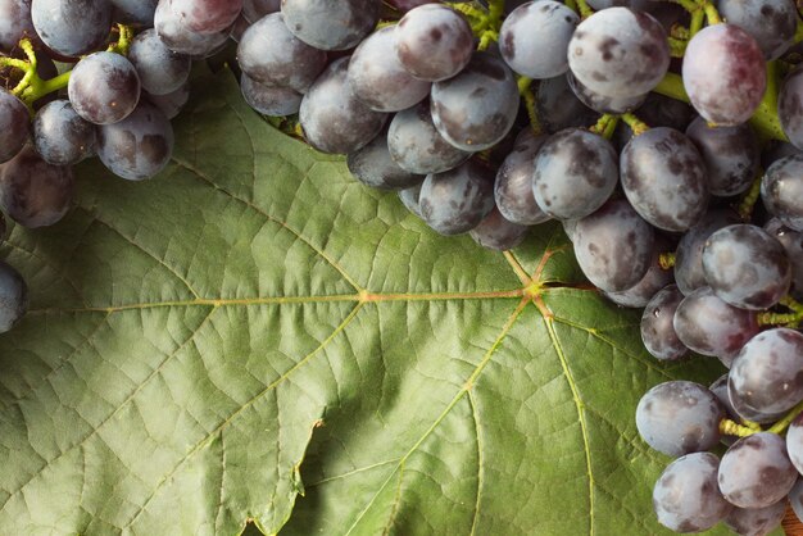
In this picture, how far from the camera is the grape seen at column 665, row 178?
The camera is separated from the grape seen at column 665, row 178 by 28.5 centimeters.

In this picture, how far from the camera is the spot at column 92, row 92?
The camera is separated from the spot at column 92, row 92 by 31.2 centimeters.

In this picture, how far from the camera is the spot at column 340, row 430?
The camera is separated from the spot at column 340, row 430 by 37.0 centimeters.

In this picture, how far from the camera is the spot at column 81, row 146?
The camera is separated from the spot at column 81, row 146 by 32.4 centimeters.

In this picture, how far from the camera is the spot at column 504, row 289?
The camera is separated from the spot at column 504, row 289 by 37.1 centimeters.

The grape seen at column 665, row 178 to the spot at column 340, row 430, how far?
Measured in 3D, the distance from the grape seen at column 665, row 178 to the spot at column 340, row 430 is 12.2 centimeters.

